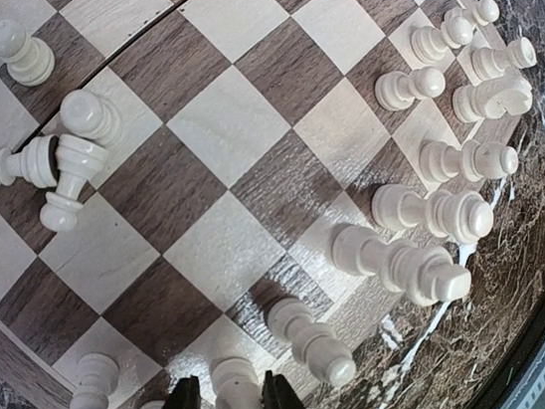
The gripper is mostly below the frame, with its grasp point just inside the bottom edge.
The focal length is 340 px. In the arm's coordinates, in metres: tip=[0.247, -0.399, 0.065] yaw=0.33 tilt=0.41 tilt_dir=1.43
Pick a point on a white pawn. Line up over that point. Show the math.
White pawn: pixel (30, 59)
Going straight down, the gripper lands at: (231, 389)
Offset right in the image ≈ -0.058 m
Offset up in the image ≈ 0.101 m
Image right, in the arm's axes = (cos(yaw), sin(yaw)) = (cos(0.33), sin(0.33)) = (0.946, 0.324)
Image up, in the arm's axes = (-sin(yaw), cos(yaw)) = (-0.324, 0.946)
Move = offset right * image right + offset up * image up = -0.058 * (0.946, 0.324) + 0.101 * (-0.324, 0.946) = (-0.088, 0.077) m
Target = tip + move = (0.247, -0.399) + (-0.088, 0.077) = (0.159, -0.322) m
Distance to move = sqrt((-0.088)^2 + 0.077^2) = 0.117 m
Lined up to begin with (within 0.02 m)? 0.117 >= 0.02, so no
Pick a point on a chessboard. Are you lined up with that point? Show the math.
Chessboard: pixel (238, 74)
Going straight down, the gripper lands at: (231, 389)
Offset right in the image ≈ 0.008 m
Offset up in the image ≈ 0.099 m
Image right, in the arm's axes = (cos(yaw), sin(yaw)) = (cos(0.33), sin(0.33)) = (0.946, 0.324)
Image up, in the arm's axes = (-sin(yaw), cos(yaw)) = (-0.324, 0.946)
Move = offset right * image right + offset up * image up = 0.008 * (0.946, 0.324) + 0.099 * (-0.324, 0.946) = (-0.025, 0.096) m
Target = tip + move = (0.247, -0.399) + (-0.025, 0.096) = (0.222, -0.303) m
Distance to move = sqrt((-0.025)^2 + 0.096^2) = 0.099 m
Lined up (within 0.02 m)? 0.099 >= 0.02, so no
